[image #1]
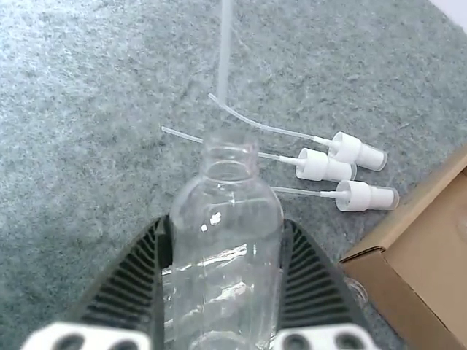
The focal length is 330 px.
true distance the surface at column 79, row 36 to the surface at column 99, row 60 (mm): 29
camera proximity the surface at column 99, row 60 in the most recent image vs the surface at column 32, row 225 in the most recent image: surface at column 32, row 225 in the most recent image
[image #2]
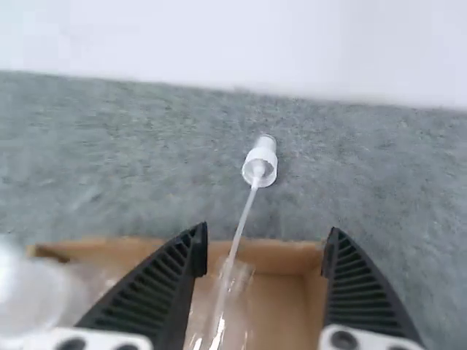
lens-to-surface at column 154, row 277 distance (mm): 97
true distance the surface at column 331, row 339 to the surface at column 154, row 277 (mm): 51
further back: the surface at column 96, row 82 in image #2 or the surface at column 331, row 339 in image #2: surface at column 96, row 82 in image #2
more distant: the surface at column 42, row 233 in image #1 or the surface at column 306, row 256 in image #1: surface at column 42, row 233 in image #1
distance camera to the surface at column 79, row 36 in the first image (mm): 261
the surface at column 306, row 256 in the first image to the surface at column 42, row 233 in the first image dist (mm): 165
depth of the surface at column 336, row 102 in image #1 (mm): 274
